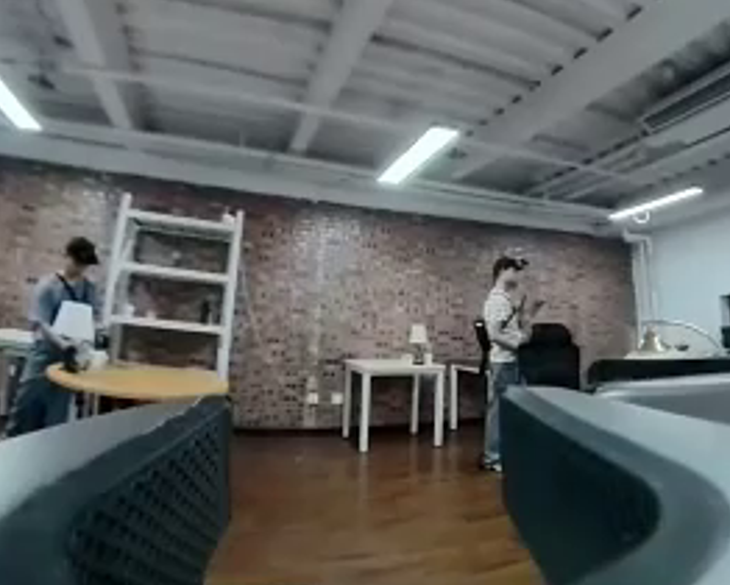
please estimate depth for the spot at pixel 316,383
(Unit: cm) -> The spot at pixel 316,383 sits about 440.3 cm away.
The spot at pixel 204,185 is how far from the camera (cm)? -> Approximately 407.4 cm.
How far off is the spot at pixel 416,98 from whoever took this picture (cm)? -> The depth is 332.0 cm.
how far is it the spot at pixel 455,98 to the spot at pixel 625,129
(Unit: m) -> About 1.892 m.
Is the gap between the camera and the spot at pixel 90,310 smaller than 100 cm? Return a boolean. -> False
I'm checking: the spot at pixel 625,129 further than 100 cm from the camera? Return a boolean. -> True
